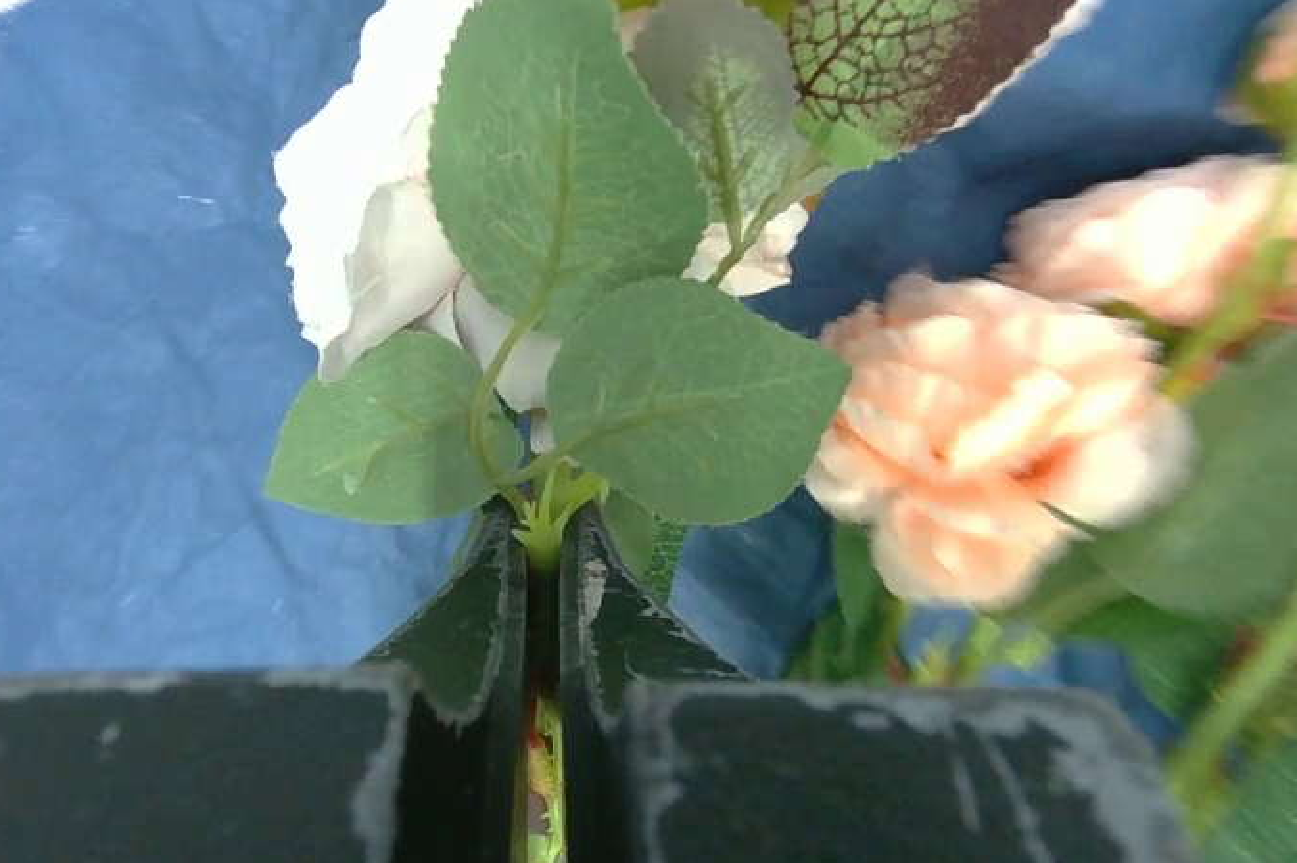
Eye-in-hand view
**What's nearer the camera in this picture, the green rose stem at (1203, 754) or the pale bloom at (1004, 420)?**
pale bloom

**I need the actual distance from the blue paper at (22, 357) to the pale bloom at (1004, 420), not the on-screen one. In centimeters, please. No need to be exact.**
20

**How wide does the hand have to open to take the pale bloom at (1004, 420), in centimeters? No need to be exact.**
6

